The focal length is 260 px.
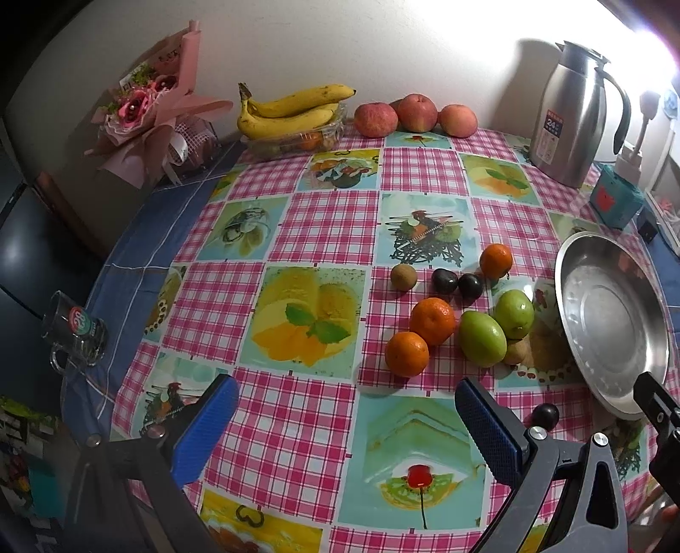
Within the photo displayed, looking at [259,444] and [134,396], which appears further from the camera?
[134,396]

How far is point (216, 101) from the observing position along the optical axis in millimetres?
311

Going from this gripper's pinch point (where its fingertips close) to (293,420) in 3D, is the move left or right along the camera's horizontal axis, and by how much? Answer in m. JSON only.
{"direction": "left", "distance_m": 0.044}

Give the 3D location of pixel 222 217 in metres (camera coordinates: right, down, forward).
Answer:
(-0.191, -0.128, 0.361)

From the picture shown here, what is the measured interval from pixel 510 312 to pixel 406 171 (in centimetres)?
25.8

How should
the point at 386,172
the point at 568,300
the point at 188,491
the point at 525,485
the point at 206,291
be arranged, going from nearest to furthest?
the point at 525,485 < the point at 188,491 < the point at 568,300 < the point at 206,291 < the point at 386,172

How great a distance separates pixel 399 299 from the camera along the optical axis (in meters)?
0.253

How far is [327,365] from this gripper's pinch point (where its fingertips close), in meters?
0.104

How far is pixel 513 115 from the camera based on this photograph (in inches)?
13.99

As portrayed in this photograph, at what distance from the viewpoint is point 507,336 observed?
7.66 inches

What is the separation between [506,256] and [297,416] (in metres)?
0.246

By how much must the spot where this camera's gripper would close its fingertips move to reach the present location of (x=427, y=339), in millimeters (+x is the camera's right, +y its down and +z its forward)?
(68, -2, 76)

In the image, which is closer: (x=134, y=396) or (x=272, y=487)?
(x=272, y=487)

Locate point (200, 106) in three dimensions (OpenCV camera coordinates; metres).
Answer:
(-0.243, -0.327, 0.300)

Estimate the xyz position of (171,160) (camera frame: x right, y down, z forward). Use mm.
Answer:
(-325, -262, 360)

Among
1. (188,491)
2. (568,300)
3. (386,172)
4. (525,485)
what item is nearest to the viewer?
(525,485)

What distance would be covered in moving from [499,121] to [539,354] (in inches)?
18.94

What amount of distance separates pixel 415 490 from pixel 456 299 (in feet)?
0.591

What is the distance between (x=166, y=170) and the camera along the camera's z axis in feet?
1.228

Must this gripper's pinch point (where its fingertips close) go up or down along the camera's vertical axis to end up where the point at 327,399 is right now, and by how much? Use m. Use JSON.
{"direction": "down", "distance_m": 0.051}

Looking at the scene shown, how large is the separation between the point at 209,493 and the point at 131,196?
2.135 feet

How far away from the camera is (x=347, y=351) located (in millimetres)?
235

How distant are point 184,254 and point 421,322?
13.43 inches

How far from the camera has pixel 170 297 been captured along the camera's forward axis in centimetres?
30.0

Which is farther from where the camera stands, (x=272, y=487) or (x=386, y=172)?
(x=386, y=172)

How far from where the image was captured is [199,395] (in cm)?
22.7

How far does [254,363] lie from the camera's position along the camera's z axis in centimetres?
24.1
